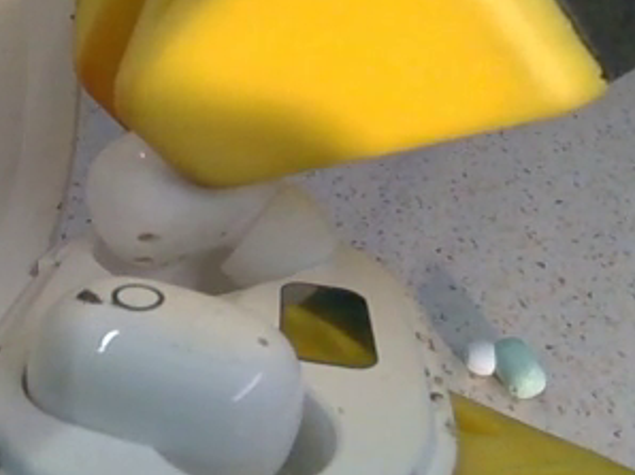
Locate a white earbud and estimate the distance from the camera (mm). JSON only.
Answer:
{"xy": [165, 386], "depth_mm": 57}

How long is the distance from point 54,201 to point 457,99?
45mm

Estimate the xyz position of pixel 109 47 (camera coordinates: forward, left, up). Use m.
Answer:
(0.085, 0.022, 0.020)

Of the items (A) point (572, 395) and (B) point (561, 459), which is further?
(A) point (572, 395)

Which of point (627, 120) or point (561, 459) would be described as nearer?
point (561, 459)

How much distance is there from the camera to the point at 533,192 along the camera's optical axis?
0.405 metres

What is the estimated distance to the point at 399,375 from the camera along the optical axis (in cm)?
6.9

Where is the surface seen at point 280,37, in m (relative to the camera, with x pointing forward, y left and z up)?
(0.068, 0.003, 0.017)

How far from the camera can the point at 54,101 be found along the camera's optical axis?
0.283 ft

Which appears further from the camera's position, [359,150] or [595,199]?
[595,199]

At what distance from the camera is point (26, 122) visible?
3.10 inches

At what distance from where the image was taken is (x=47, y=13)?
0.081m

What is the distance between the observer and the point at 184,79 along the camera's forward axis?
71 millimetres

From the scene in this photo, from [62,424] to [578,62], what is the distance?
4.9cm

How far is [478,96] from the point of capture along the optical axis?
71mm

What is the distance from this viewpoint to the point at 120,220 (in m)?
0.079

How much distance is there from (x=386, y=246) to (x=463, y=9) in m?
0.289

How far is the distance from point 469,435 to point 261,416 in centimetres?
2.6
